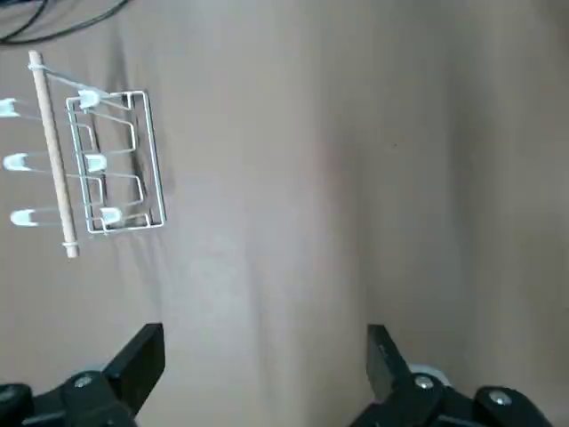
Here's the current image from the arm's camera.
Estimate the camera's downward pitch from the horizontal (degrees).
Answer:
84 deg
